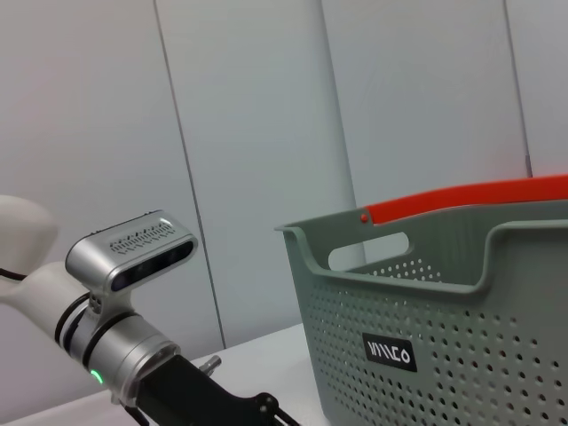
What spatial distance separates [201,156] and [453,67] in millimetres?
405

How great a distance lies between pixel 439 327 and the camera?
0.338 meters

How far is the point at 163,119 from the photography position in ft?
2.735

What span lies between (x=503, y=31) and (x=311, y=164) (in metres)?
0.413

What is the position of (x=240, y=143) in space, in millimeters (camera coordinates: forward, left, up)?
(881, 81, 120)

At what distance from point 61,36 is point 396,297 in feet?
2.132

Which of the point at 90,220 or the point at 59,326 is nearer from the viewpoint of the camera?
the point at 59,326

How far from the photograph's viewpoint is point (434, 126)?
0.704 m

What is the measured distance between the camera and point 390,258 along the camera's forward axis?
23.63 inches

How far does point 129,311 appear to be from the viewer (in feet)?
1.434

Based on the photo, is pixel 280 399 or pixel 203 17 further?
pixel 203 17

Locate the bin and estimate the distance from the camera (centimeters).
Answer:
(444, 311), 33.1 centimeters

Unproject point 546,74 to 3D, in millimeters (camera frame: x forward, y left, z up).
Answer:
(537, -254, 140)

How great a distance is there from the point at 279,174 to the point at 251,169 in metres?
0.049

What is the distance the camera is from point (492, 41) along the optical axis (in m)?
0.595

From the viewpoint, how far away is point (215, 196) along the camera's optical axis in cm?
86.9

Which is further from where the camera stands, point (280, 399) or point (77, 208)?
point (77, 208)

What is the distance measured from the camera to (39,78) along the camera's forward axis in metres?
0.764
